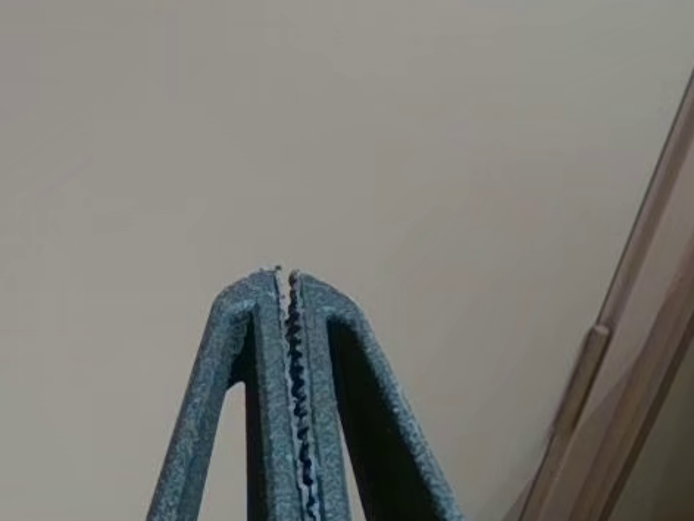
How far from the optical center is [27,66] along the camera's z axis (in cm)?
57.4

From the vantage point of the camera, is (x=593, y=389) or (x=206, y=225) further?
(x=593, y=389)

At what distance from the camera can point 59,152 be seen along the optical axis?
0.609 meters

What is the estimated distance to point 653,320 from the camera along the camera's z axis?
0.889m

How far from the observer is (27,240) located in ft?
2.075

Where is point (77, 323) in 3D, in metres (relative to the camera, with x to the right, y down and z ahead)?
(-0.198, 0.045, 0.681)

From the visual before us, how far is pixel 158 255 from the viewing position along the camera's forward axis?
0.678m

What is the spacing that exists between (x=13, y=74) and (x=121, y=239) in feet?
0.455

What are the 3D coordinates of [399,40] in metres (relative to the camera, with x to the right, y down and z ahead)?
(0.031, -0.145, 0.663)

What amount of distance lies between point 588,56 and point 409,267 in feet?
0.644

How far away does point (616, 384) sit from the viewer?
0.928m

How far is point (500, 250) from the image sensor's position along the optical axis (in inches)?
31.43

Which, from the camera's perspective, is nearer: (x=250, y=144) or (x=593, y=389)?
(x=250, y=144)

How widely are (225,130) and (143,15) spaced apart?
0.097 meters

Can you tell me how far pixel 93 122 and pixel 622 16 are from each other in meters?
0.375

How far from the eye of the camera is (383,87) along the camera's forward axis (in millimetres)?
676

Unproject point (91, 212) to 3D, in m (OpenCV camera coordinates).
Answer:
(-0.175, -0.034, 0.641)

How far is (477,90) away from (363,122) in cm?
8.4

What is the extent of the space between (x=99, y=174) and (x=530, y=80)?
1.023ft

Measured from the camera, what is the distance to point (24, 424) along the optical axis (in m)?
0.709
